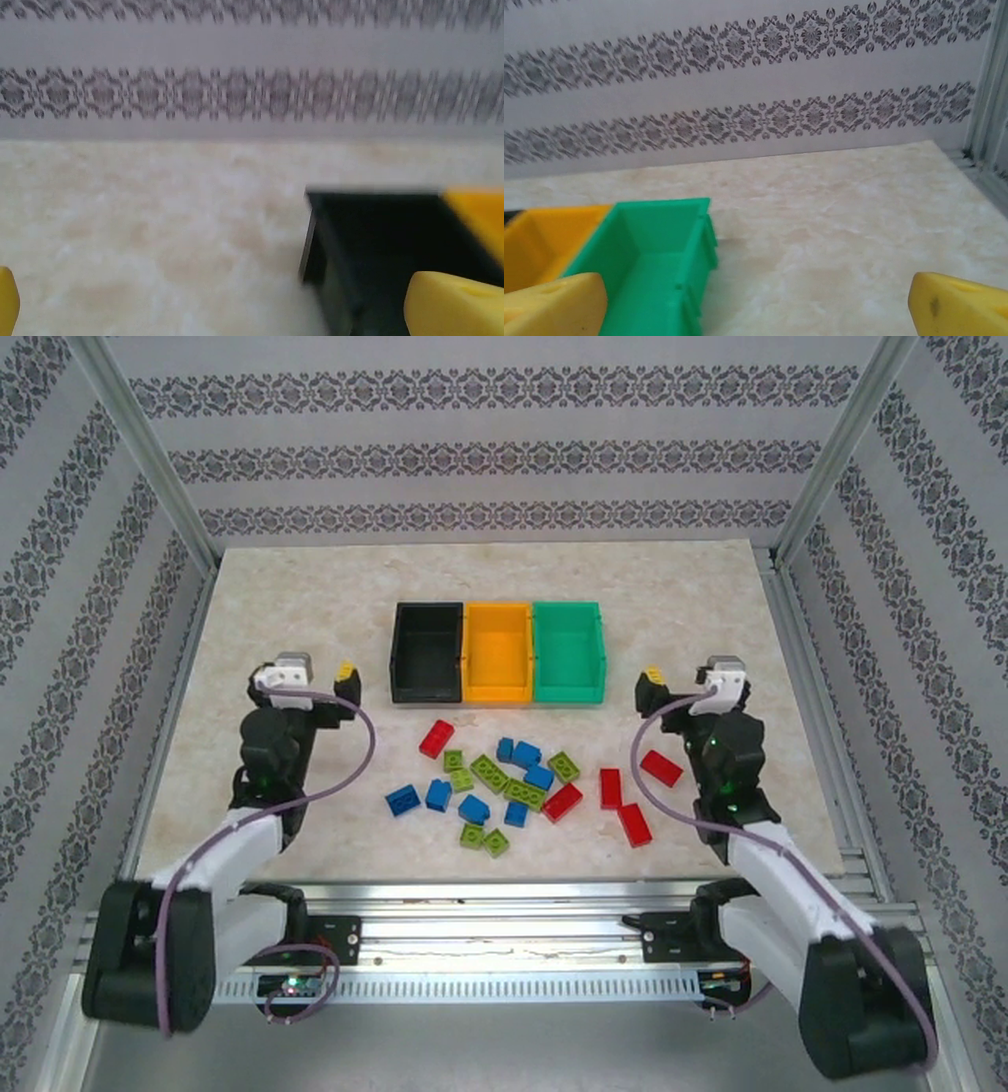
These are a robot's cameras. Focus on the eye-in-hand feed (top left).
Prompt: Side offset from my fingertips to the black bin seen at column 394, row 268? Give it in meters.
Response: 0.171 right

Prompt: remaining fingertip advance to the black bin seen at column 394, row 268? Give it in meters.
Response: 0.207

